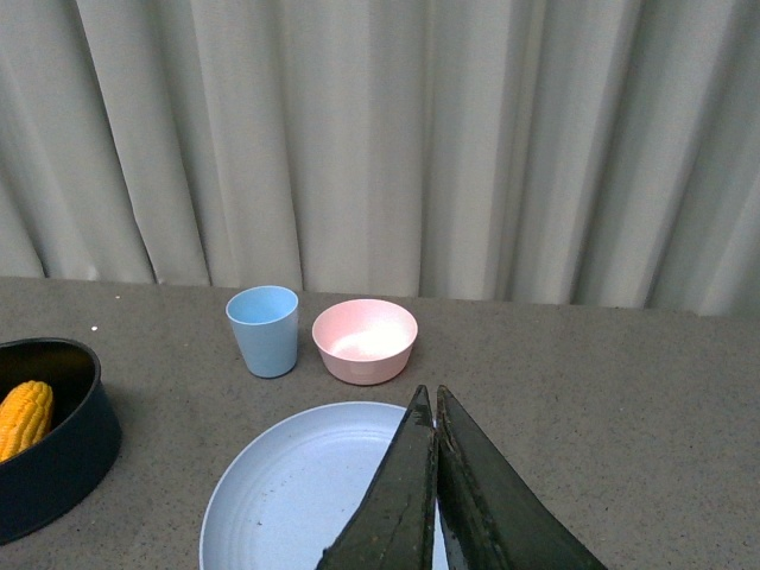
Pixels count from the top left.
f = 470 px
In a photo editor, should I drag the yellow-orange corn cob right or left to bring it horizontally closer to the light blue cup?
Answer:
right
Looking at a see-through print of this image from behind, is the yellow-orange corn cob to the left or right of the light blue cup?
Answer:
right
